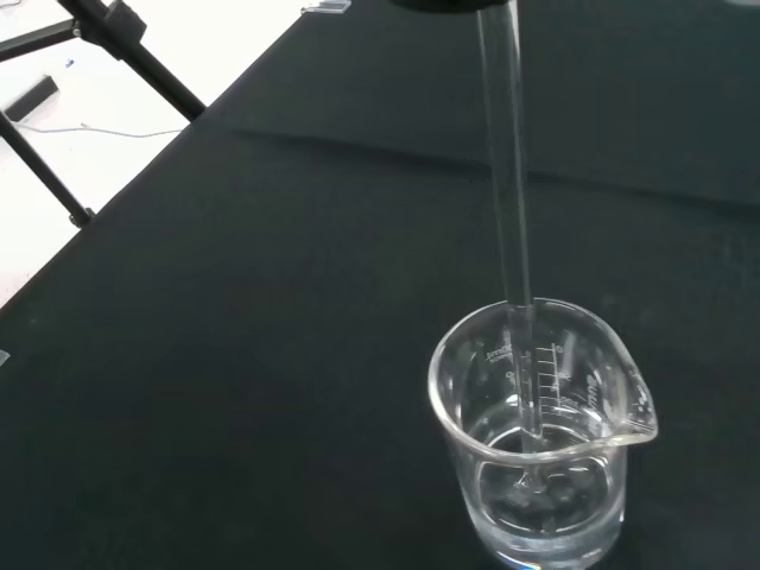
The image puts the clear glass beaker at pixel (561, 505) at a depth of 0.250 m.
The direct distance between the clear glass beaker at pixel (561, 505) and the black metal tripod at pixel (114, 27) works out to 0.496 m.
